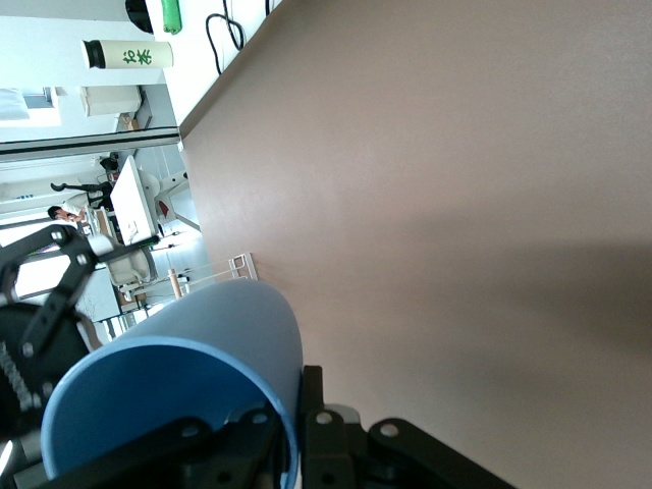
<question>If you stretched a string from the rack at (219, 270) straight to the surface at (535, 123), how long would it be? No need to be exact.</question>
<answer>around 1.03 m</answer>
<question>Looking at this photo, what's the depth of the surface at (327, 269)? No need to be exact.</question>
<answer>around 0.67 m</answer>
<question>Tell me the depth offset from the surface at (519, 229) to the rack at (219, 270). No need to be exact.</question>
<answer>around 0.84 m</answer>
<question>The surface at (510, 128) — depth? No need to be exact.</question>
<answer>around 0.35 m</answer>
<question>Give me the range from the camera to the surface at (535, 123). No need to be exact.</question>
<answer>around 0.33 m</answer>
<question>How far is the surface at (347, 111) from me, looking through this camera? No need to be exact.</question>
<answer>around 0.53 m</answer>
<question>Report the depth value at the surface at (160, 384). No need to be exact.</question>
<answer>around 0.18 m</answer>
